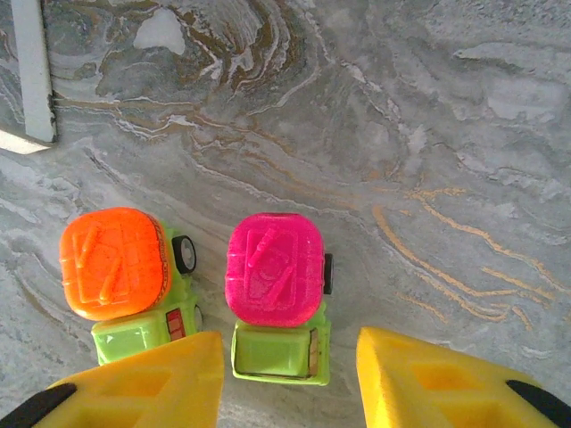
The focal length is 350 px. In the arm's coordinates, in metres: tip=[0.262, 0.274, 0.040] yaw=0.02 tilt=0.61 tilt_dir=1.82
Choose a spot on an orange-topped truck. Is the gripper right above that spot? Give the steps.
Orange-topped truck: at (115, 263)
Going straight down, the gripper lands at: (290, 346)
Offset right in the image ≈ -0.043 m
Offset up in the image ≈ 0.023 m
Image right, in the arm's axes = (cos(yaw), sin(yaw)) = (cos(0.02), sin(0.02)) = (1.000, 0.020)
Image up, in the arm's axes = (-sin(yaw), cos(yaw)) = (-0.020, 1.000)
Move = offset right × image right + offset up × image up = -0.043 × (1.000, 0.020) + 0.023 × (-0.020, 1.000) = (-0.043, 0.022) m
New position = tip + move = (0.262, 0.274) + (-0.043, 0.022) = (0.219, 0.296) m
Length of the move = √((-0.043)² + 0.022²) = 0.048 m
Lined up (within 0.02 m)? 0.048 ≥ 0.02, so no
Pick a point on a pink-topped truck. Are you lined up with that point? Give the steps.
Pink-topped truck: at (272, 273)
Going straight down, the gripper lands at: (290, 346)
Offset right in the image ≈ -0.002 m
Offset up in the image ≈ 0.020 m
Image right, in the arm's axes = (cos(yaw), sin(yaw)) = (cos(0.02), sin(0.02)) = (1.000, 0.020)
Image up, in the arm's axes = (-sin(yaw), cos(yaw)) = (-0.020, 1.000)
Move = offset right × image right + offset up × image up = -0.002 × (1.000, 0.020) + 0.020 × (-0.020, 1.000) = (-0.002, 0.020) m
New position = tip + move = (0.262, 0.274) + (-0.002, 0.020) = (0.260, 0.294) m
Length of the move = √((-0.002)² + 0.020²) = 0.02010 m
Lined up (within 0.02 m)? 0.02010 ≥ 0.02, so no
